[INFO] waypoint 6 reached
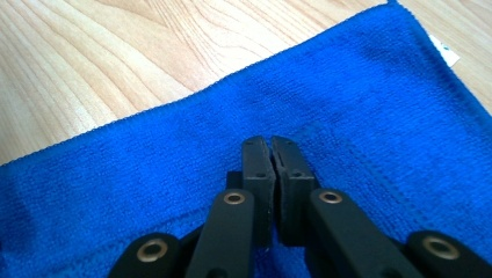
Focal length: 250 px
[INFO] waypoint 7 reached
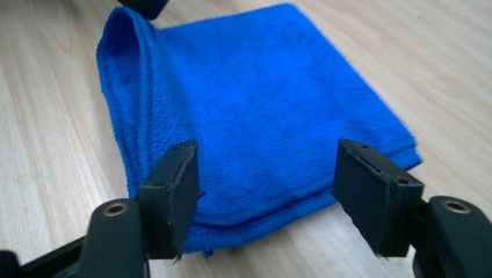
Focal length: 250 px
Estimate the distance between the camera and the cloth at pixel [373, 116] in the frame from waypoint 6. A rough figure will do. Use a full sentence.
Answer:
The distance from the camera to the cloth at pixel [373, 116] in the frame from waypoint 6 is 11 cm.
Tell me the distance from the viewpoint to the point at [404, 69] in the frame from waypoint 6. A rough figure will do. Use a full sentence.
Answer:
The camera's distance to the point at [404, 69] in the frame from waypoint 6 comes out to 12 cm.
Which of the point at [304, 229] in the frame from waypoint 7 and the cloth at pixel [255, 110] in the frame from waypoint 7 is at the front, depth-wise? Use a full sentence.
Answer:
Weighing the point at [304, 229] in the frame from waypoint 7 against the cloth at pixel [255, 110] in the frame from waypoint 7 for camera distance, the nearer is the point at [304, 229] in the frame from waypoint 7.
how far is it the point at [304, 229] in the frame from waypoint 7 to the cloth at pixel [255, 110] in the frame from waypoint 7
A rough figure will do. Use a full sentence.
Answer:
As the crow flies, the point at [304, 229] in the frame from waypoint 7 to the cloth at pixel [255, 110] in the frame from waypoint 7 is 8 cm.
